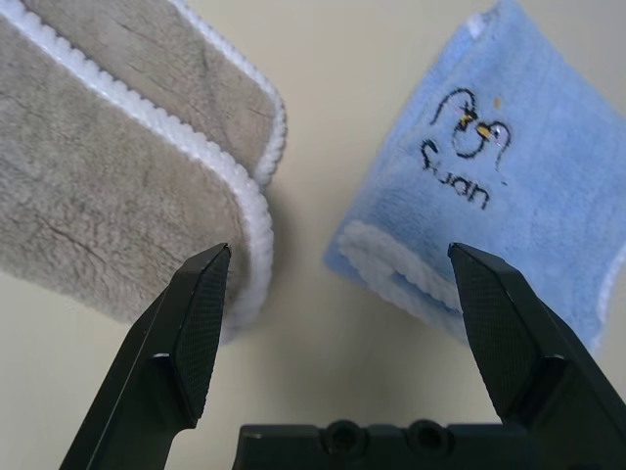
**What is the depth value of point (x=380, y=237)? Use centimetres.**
17.3 cm

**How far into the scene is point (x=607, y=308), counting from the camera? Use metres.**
0.199 m

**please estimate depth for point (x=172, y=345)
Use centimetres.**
7.7 cm

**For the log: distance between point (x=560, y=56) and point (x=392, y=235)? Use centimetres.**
13.6 cm

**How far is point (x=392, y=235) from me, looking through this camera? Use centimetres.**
17.4 cm

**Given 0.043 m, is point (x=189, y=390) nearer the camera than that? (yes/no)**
No

